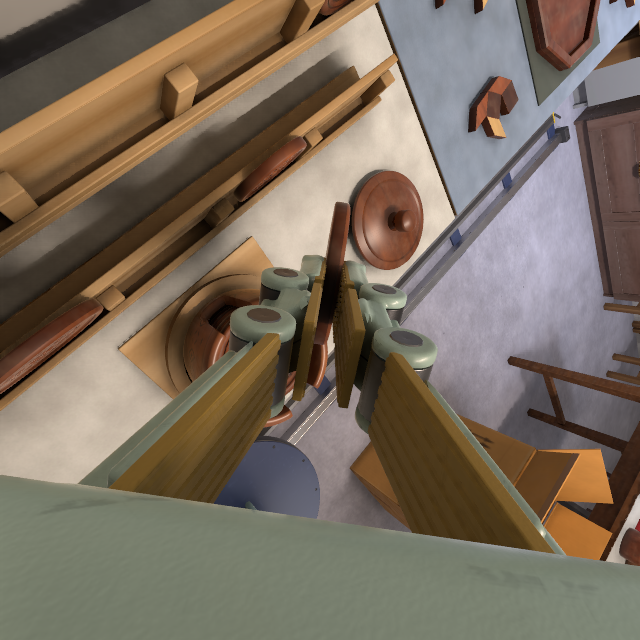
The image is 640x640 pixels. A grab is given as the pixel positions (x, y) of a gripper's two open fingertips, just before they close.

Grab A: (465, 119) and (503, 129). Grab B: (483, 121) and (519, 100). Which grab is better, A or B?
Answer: A

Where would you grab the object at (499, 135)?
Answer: [[489, 72], [495, 145]]

